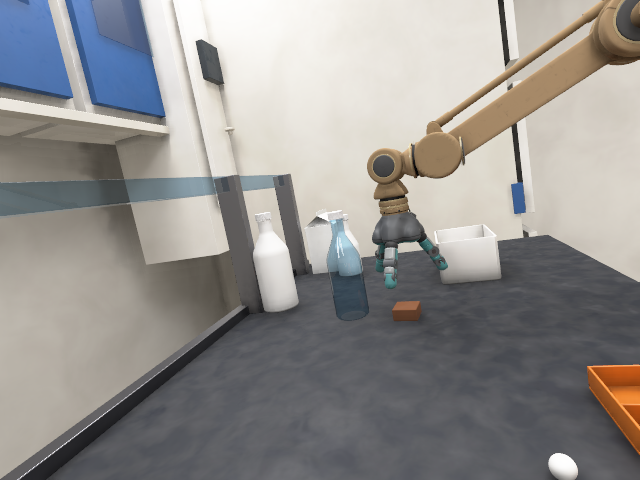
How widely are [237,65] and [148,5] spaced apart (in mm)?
499

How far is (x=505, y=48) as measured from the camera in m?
1.767

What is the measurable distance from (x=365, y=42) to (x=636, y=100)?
172.6 centimetres

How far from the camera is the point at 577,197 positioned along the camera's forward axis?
236.3 cm

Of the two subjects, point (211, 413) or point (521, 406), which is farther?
point (211, 413)

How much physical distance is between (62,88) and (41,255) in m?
0.895

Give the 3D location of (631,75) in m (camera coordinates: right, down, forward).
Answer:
(1.875, -0.990, 2.171)

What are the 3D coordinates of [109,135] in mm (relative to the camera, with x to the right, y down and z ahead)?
(-1098, -545, 1881)

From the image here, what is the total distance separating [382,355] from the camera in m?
0.610

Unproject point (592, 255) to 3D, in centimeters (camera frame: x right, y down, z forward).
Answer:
(181.3, 10.3, 239.9)

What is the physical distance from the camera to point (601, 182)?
2311 millimetres

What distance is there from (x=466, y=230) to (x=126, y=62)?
1.691 metres

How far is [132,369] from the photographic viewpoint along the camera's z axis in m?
2.236

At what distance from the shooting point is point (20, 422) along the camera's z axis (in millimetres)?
1630

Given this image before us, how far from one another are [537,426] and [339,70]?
6.180ft

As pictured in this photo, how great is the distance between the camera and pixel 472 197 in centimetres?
184.5

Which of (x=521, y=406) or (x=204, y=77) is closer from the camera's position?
(x=521, y=406)

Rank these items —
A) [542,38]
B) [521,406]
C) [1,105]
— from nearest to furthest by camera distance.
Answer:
1. [521,406]
2. [1,105]
3. [542,38]

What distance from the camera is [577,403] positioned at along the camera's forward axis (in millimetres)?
413

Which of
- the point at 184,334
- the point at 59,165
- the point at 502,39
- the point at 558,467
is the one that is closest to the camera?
the point at 558,467

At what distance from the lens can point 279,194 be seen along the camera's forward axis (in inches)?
50.99

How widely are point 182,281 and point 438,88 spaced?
219.8cm

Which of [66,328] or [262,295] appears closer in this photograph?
[262,295]
